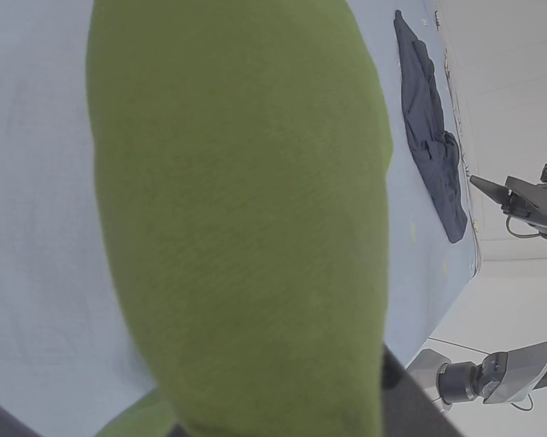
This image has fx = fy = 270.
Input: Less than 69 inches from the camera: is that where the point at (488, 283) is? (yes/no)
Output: Yes
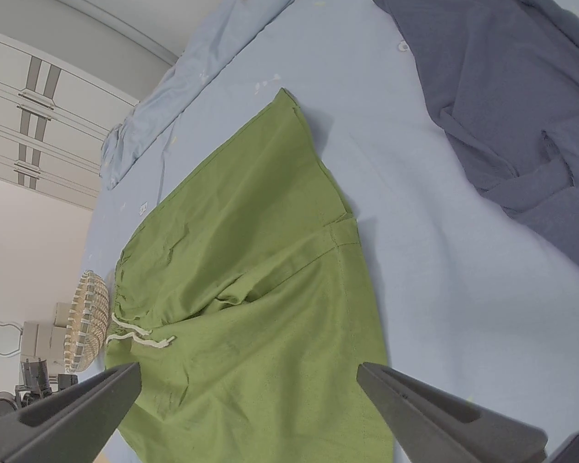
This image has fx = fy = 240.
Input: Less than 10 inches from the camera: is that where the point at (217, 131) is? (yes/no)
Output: No
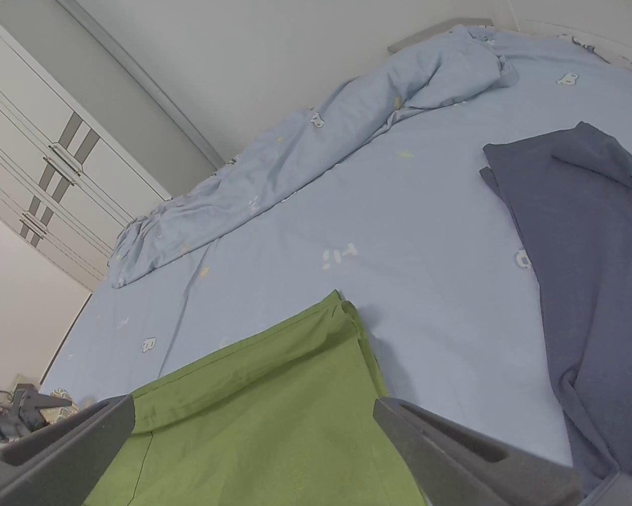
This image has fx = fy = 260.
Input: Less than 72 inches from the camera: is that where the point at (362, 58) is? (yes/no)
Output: Yes
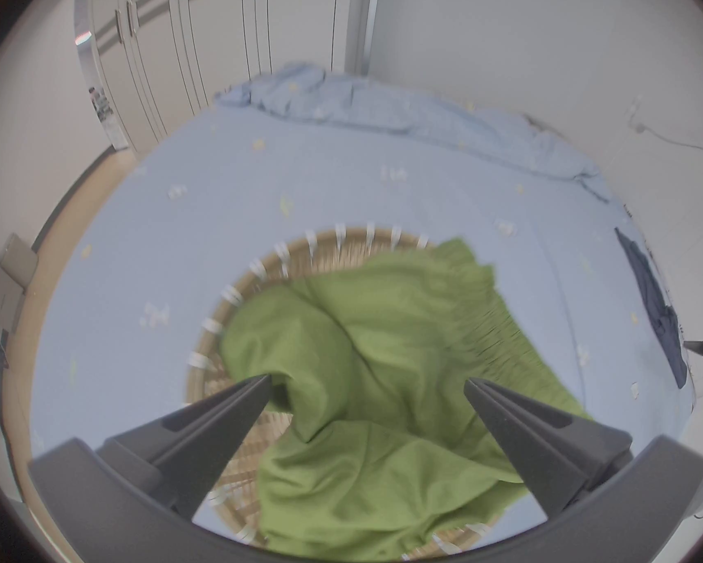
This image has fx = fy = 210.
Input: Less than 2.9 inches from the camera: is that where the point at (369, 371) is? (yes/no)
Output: No
